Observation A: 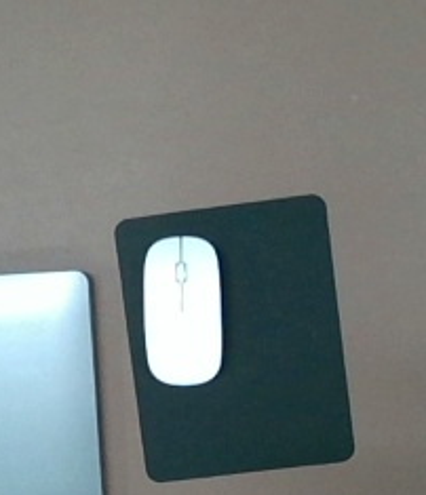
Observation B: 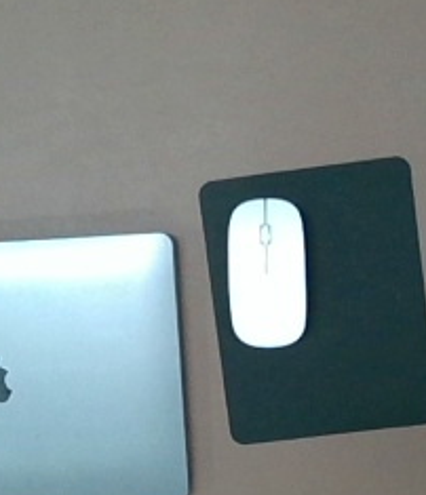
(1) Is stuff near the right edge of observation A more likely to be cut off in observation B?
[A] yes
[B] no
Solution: [A]
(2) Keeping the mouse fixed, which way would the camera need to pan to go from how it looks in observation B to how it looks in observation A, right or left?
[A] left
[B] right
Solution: [B]
